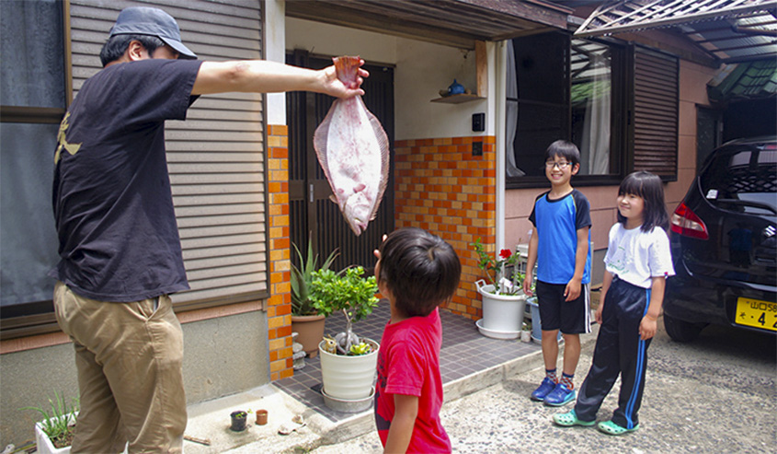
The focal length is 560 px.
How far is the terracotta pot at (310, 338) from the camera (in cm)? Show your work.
Edge pixels: (310, 315), (310, 357)
Real size ≈ 33.4 cm
Size in pixels = 357 - 315 = 42 px
Distance from the camera = focal length * real size / size in pixels = 560 * 33.4 / 42 = 445.3 cm
